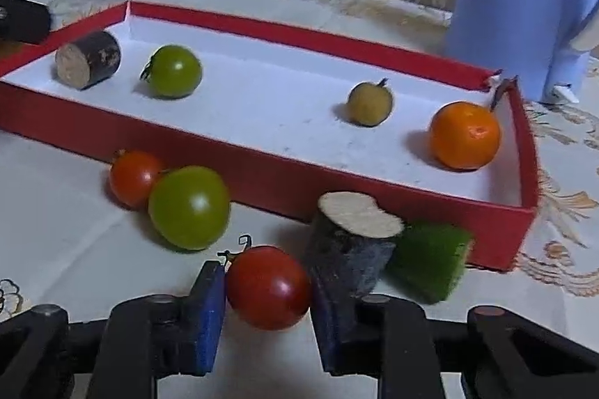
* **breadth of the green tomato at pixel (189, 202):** 0.034 m.
